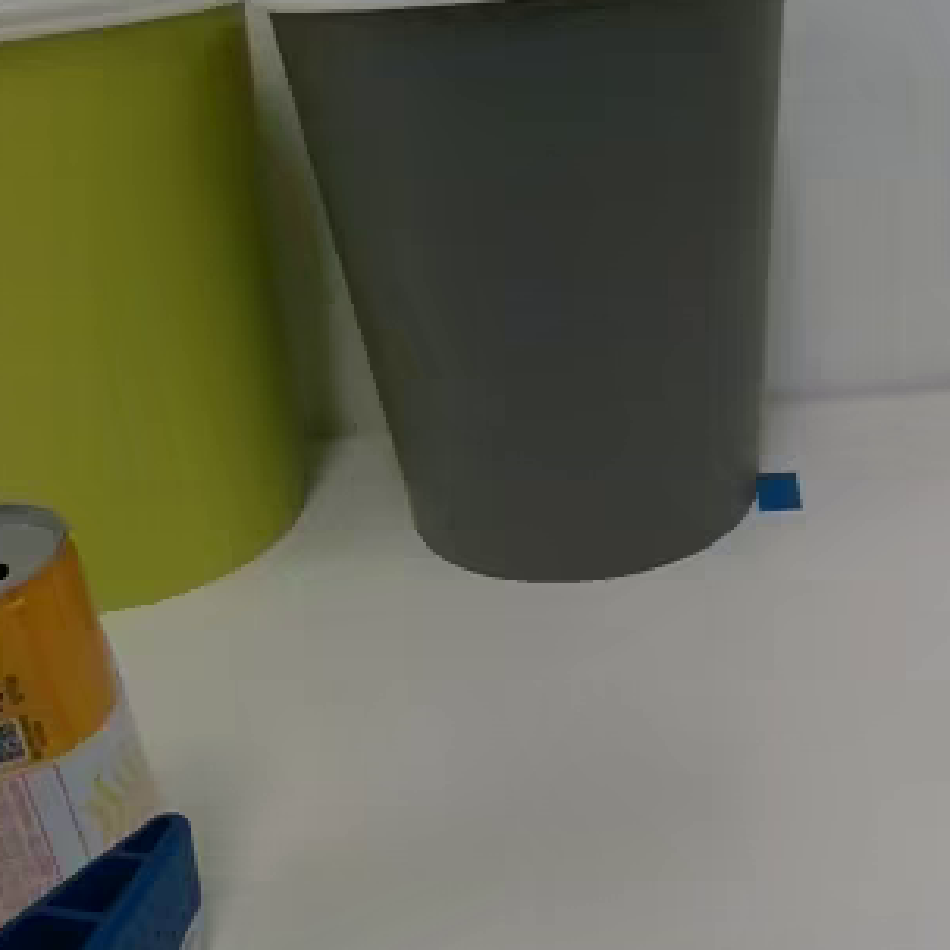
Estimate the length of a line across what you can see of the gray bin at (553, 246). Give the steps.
True size ≈ 16.3 cm
Edge pixels: (353, 295), (766, 242)
Size in pixels = √((766 − 353)² + (295 − 242)²) = 416 px
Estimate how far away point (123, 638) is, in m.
0.492
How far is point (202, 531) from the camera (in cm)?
51.8
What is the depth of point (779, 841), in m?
0.359
